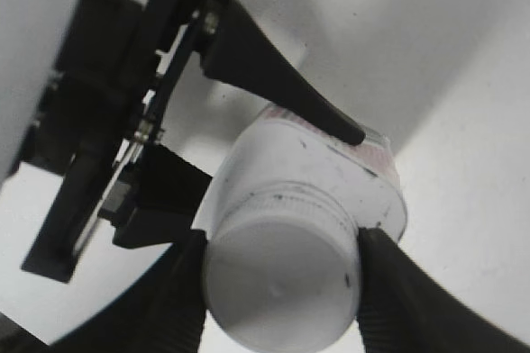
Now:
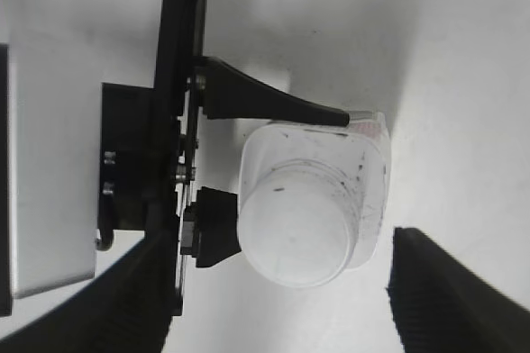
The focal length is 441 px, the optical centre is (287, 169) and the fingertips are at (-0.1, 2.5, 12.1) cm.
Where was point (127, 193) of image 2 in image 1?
[59, 133]
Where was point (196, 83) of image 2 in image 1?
[204, 22]
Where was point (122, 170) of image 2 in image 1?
[63, 101]
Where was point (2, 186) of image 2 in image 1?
out of view
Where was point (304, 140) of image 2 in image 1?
[324, 160]
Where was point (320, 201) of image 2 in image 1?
[329, 260]
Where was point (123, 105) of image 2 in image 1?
[101, 14]
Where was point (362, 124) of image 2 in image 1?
[375, 150]
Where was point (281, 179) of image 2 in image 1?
[289, 214]
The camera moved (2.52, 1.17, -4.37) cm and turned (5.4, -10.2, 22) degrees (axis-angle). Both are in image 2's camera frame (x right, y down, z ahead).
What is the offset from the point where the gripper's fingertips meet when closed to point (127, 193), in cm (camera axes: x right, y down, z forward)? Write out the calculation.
Same point in image 1: (59, 133)
Lens distortion: small
Corrected for the turn = (59, 133) rotated by (-5.4, 10.2, -22) degrees = (159, 243)
Parallax in y = 243 - 193 = 50 px
Pixels from centre = 243 - 169 = 74 px
Depth = (focal length × move down - pixels from centre × move ahead) / parallax = (441 × 1.17 - 74 × (-4.37)) / 50 = (515.97 - (-323.38)) / 50 = 839.35 / 50 = 16.8 cm
Right of the camera = (x - centre x) × depth / focal length = (127 - 287) × 16.8 / 441 = -6.1 cm
Down from the camera = (y - centre y) × depth / focal length = (193 - 169) × 16.8 / 441 = 0.9 cm
From the fingertips = (right, down, depth) - fingertips = (-6.1, 0.9, 16.8) - (-0.1, 2.5, 12.1) = (-6.0, -1.6, 4.7) cm
Between the fingers? no
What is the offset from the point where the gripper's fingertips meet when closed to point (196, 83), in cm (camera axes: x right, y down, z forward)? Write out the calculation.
Same point in image 1: (204, 22)
Lens distortion: small
Corrected for the turn = (204, 22) rotated by (-5.4, 10.2, -22) degrees = (244, 94)
Parallax in x = 244 - 196 = 48 px
Pixels from centre = 244 - 287 = -43 px
Depth = (focal length × move right - pixels from centre × move ahead) / parallax = (441 × 2.52 - (-43) × (-4.37)) / 48 = (1111.32 - 187.91) / 48 = 923.41 / 48 = 19.2 cm
Right of the camera = (x - centre x) × depth / focal length = (196 - 287) × 19.2 / 441 = -4.0 cm
Down from the camera = (y - centre y) × depth / focal length = (83 - 169) × 19.2 / 441 = -3.7 cm
From the fingertips = (right, down, depth) - fingertips = (-4.0, -3.7, 19.2) - (-0.1, 2.5, 12.1) = (-3.9, -6.2, 7.1) cm
Between the fingers? no
